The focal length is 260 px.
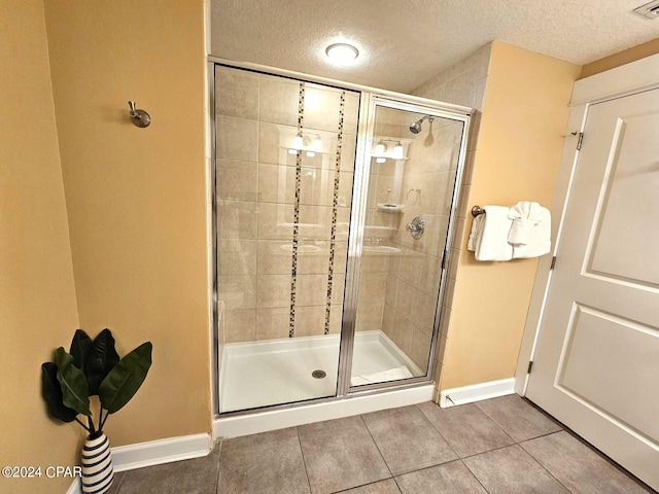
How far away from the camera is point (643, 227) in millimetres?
1340

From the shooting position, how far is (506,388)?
1.96 m

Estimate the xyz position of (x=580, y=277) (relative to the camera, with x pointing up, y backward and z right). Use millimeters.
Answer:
(-191, -1604, 1573)

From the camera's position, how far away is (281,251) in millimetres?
2176

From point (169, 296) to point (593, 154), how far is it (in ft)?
8.16

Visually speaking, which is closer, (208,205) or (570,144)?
(208,205)

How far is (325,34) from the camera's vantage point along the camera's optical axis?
4.89 ft

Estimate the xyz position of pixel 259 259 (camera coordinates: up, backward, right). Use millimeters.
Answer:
(-106, -2115, -575)

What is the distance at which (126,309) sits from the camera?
1.15 meters

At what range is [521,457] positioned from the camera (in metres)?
1.45

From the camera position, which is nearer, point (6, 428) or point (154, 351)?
point (6, 428)

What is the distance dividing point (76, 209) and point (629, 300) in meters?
2.71

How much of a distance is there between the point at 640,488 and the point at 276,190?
8.98 feet

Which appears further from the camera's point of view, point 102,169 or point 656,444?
point 656,444

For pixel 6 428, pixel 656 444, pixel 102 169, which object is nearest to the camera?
pixel 6 428

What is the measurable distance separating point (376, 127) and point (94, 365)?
6.03ft

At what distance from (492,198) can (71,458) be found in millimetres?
2506

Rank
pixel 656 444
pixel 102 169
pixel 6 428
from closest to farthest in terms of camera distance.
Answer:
pixel 6 428 < pixel 102 169 < pixel 656 444

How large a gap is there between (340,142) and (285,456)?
213cm

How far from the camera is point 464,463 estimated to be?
4.55 ft

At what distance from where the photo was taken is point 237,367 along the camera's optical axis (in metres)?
2.04

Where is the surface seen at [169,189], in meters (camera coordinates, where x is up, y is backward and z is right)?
(0.25, -1.11, -0.70)

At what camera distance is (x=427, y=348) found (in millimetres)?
1894
